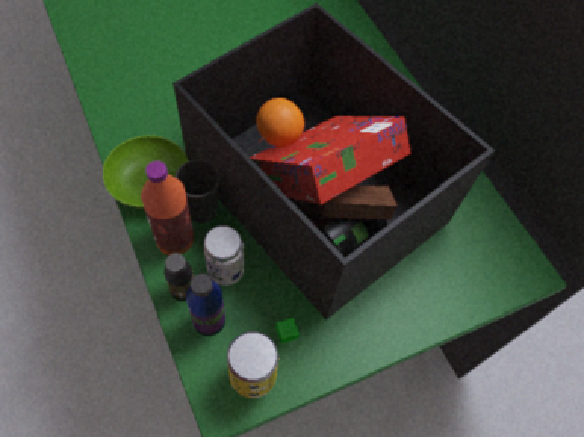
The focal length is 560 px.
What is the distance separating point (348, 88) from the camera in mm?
1037

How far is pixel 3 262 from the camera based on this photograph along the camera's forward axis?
167.8 cm

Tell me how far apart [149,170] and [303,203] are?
0.33 meters

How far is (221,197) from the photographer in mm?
1010

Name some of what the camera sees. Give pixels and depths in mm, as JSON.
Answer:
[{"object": "jar", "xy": [224, 256], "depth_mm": 855}, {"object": "bowl", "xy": [132, 165], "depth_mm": 1048}, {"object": "box", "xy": [335, 156], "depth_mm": 823}, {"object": "bottle", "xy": [167, 210], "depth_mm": 840}]

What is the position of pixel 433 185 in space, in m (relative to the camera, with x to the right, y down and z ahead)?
(0.248, -0.058, 0.997)

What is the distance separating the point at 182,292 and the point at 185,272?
0.172 feet

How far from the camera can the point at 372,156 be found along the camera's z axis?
2.865ft

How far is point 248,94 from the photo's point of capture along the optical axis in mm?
1028

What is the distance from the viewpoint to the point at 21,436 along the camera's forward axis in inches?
56.55

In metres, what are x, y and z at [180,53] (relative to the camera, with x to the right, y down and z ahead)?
(-0.240, -0.356, 1.207)

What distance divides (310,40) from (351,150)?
1.001 feet

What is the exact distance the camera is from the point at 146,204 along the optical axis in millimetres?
841

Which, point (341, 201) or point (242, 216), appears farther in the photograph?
point (242, 216)

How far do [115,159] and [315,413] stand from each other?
2.940ft

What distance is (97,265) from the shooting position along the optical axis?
5.550 ft

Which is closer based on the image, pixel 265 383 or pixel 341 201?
pixel 265 383
